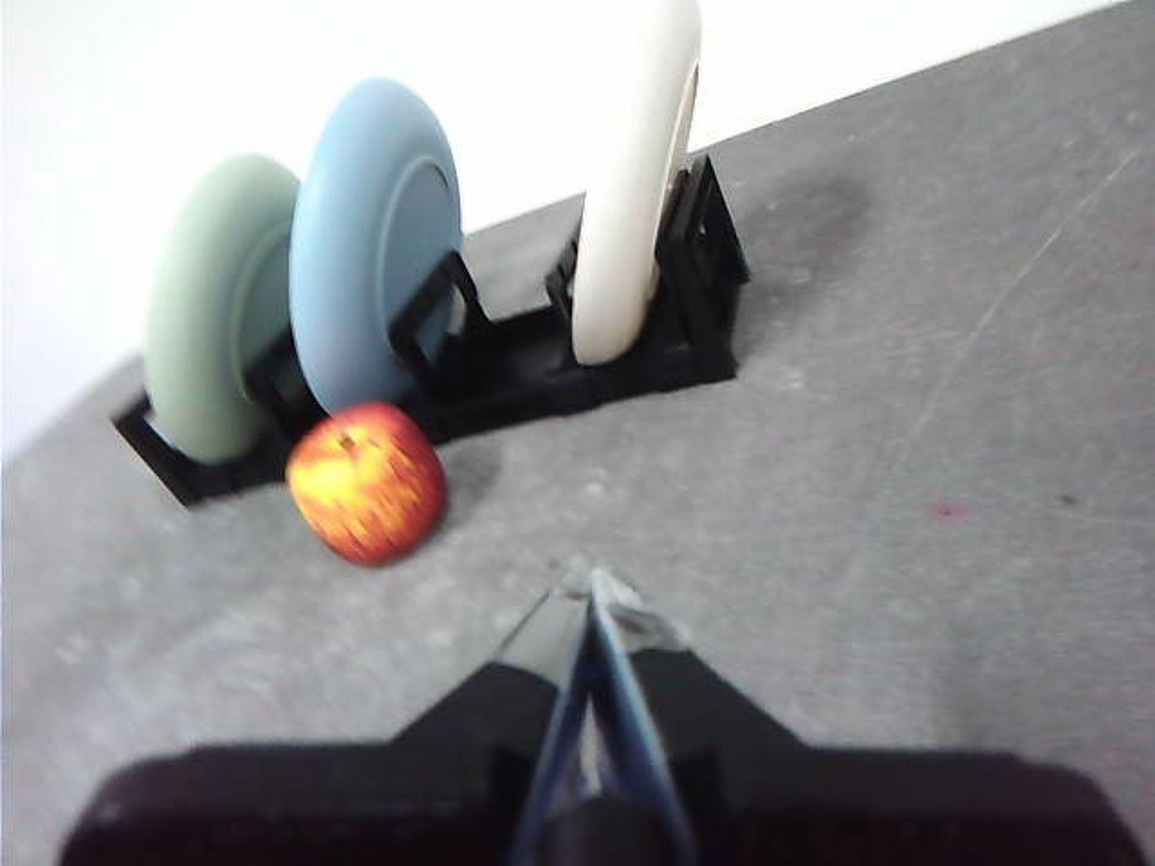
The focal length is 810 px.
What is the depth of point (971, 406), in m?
0.319
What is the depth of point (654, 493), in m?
0.364
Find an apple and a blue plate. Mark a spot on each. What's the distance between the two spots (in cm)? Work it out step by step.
Apple: at (367, 477), depth ≈ 37.4 cm
Blue plate: at (379, 202), depth ≈ 39.9 cm
Offset across the image ≈ 13.3 cm
Depth offset = 39.9 − 37.4 = 2.5 cm
Straight-line distance = √(offset across the image² + depth offset²) = √(13.3² + 2.5²) = 13.5 cm
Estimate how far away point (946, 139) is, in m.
0.525
